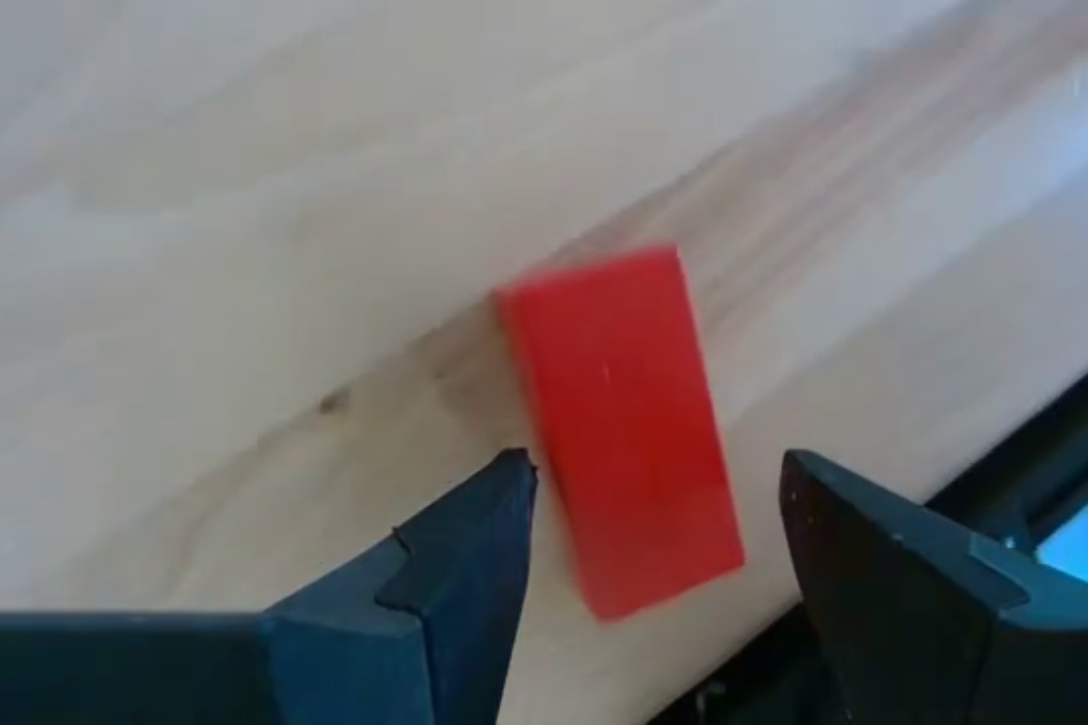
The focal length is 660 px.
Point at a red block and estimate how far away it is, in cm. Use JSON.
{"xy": [621, 454], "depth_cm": 11.0}
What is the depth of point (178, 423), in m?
0.102
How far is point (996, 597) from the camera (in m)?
0.060
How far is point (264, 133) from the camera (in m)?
0.100
